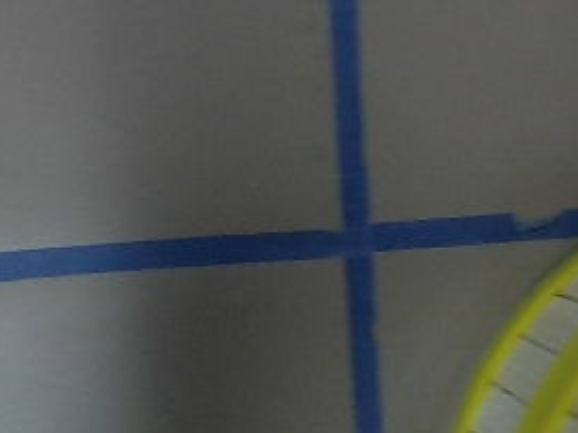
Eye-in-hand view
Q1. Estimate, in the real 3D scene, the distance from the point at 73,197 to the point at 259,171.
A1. 6.5 centimeters

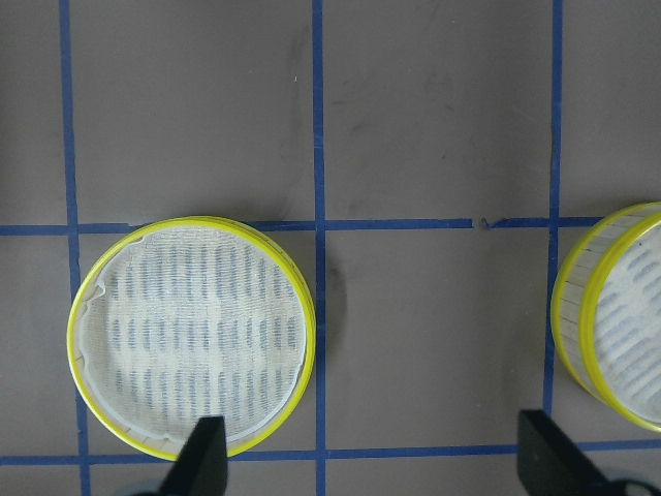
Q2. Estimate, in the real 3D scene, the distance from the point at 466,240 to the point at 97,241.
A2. 37.0 centimeters

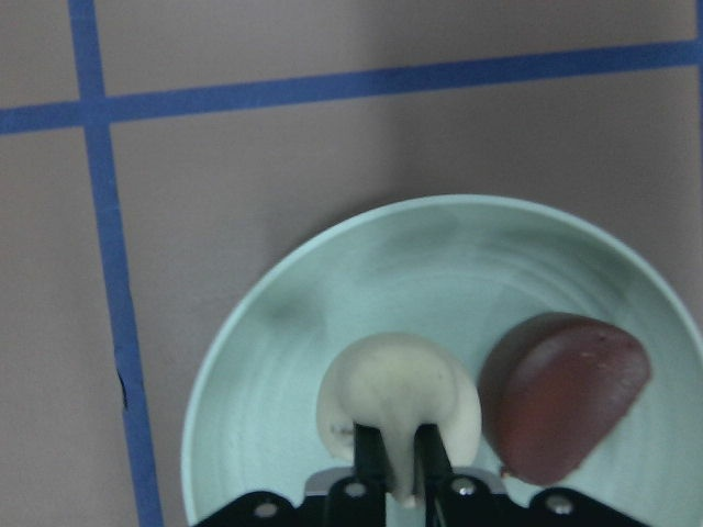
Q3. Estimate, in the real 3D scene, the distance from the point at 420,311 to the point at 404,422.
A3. 5.6 centimeters

